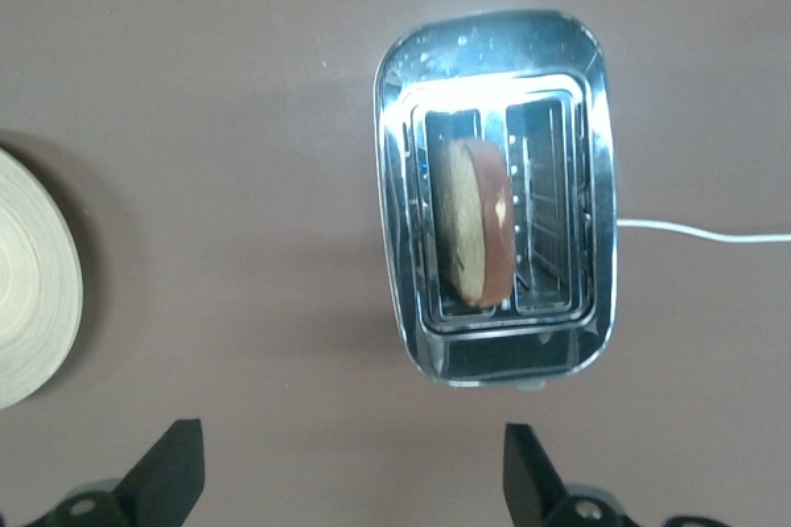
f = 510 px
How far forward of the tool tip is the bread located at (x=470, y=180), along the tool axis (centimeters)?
14.5 cm.
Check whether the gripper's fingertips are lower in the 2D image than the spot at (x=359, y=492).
No.
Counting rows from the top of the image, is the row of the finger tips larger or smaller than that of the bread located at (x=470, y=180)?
Larger.
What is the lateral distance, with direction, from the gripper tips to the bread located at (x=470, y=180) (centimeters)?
5.8 cm to the right.
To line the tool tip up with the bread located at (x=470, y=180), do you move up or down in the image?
Up.
